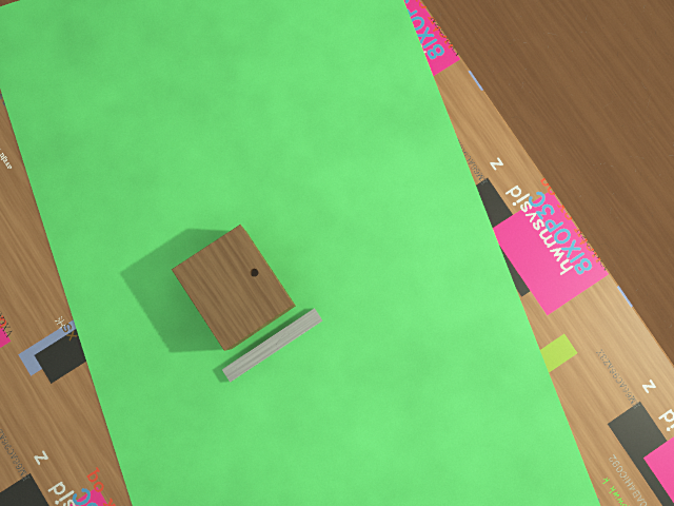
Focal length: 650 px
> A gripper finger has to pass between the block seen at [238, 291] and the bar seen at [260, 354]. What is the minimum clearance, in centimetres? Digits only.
0.9
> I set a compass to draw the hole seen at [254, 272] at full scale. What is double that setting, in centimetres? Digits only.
0.6
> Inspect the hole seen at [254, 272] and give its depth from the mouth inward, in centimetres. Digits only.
0.7
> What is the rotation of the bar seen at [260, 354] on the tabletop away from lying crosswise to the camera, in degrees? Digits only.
34
